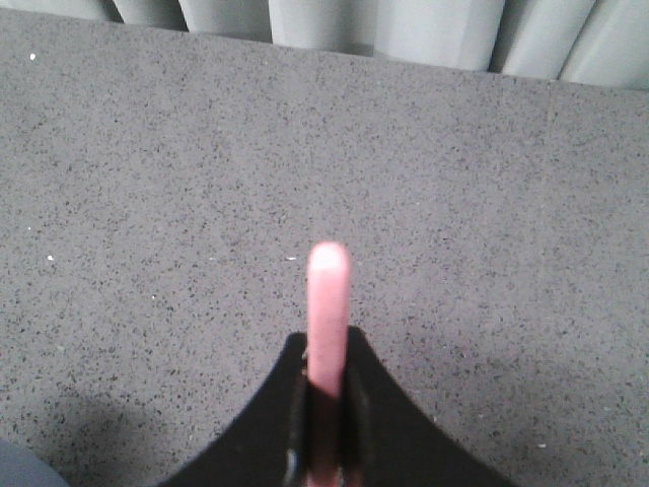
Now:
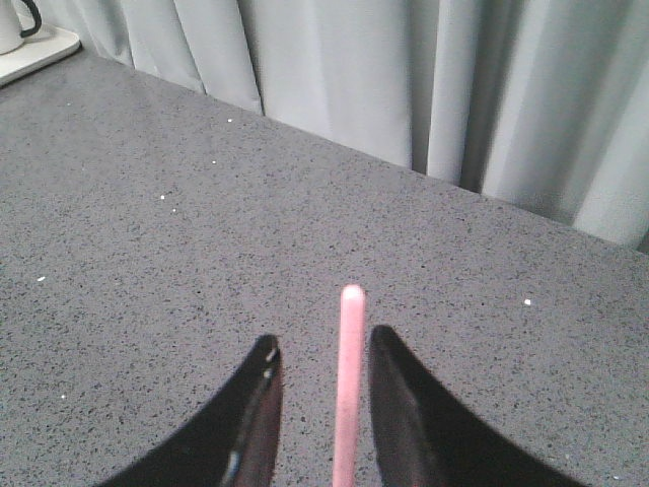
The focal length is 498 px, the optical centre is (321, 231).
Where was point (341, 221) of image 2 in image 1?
[25, 97]
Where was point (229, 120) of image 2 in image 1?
out of view
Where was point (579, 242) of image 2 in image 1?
[270, 58]
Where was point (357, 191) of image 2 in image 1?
[43, 59]
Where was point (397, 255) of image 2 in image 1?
[87, 117]
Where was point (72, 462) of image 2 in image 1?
out of view
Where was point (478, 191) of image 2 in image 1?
[183, 30]
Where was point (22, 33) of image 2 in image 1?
out of view
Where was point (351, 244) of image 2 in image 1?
[37, 118]
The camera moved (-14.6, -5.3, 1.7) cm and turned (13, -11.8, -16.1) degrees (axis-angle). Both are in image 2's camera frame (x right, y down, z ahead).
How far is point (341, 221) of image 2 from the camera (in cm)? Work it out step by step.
In image 1: (25, 97)
Lens distortion: small
Without the rotation = (25, 97) rotated by (-13, 11.8, 16.1) degrees = (186, 165)
Shift in x = 186 − 341 = -155 px
Pixels from centre = 186 − 321 = -135 px
Depth = (focal length × move right − pixels from centre × move ahead) ÷ shift = (498 × (-14.6) − (-135) × 1.7) ÷ (-155) = (-7270.8 − (-229.5)) ÷ (-155) = -7041.3 ÷ (-155) = 45.4 cm
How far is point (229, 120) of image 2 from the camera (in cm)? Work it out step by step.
In image 1: out of view, so can't triangulate
Depth by eye ≈ 59.1 cm
